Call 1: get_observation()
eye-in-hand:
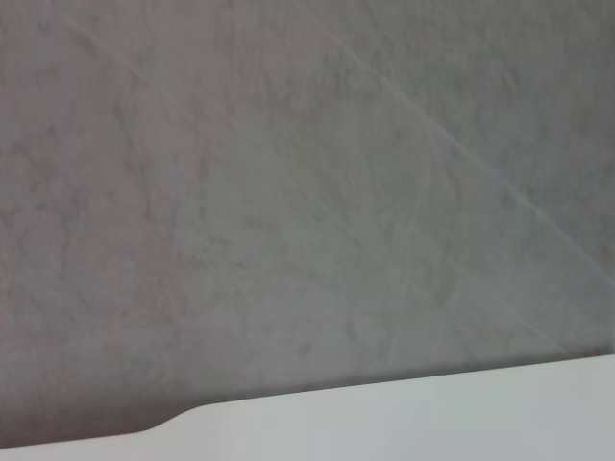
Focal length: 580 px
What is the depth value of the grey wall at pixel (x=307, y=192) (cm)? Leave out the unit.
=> 46.5
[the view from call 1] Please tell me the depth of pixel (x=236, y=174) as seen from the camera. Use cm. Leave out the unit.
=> 45.6
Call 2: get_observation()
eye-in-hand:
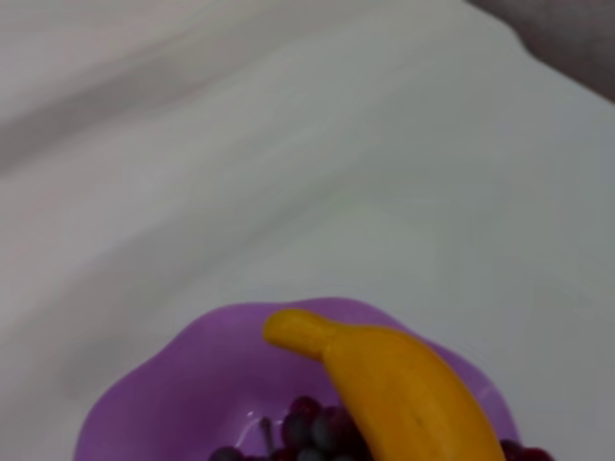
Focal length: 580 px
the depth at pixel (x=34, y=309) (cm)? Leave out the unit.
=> 37.8
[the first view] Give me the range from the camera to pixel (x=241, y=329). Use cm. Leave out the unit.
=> 50.7
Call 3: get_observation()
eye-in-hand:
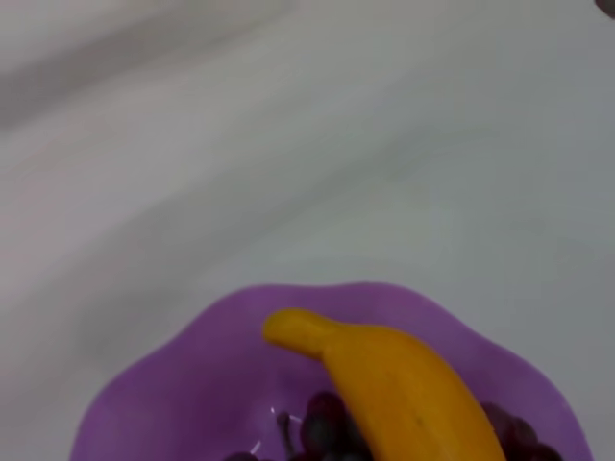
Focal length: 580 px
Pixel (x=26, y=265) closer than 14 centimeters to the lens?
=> nope
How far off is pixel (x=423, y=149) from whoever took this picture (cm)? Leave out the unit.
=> 39.7
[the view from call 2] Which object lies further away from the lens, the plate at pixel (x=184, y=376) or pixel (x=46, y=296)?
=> pixel (x=46, y=296)
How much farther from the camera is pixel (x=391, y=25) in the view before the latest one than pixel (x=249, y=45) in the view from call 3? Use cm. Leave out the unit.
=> 11.8
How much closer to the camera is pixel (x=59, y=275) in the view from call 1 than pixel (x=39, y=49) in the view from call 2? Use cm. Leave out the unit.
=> 7.4
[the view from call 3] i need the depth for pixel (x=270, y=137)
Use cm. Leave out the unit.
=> 40.4
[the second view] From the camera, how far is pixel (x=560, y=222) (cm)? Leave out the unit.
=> 42.1
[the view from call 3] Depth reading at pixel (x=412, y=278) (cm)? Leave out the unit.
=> 34.0
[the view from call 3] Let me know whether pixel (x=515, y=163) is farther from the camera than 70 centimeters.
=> nope
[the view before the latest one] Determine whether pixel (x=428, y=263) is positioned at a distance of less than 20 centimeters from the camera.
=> nope
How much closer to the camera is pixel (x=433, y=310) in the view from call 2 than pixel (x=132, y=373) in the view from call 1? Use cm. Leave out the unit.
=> 13.9
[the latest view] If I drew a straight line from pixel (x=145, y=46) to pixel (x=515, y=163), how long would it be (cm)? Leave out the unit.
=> 29.1
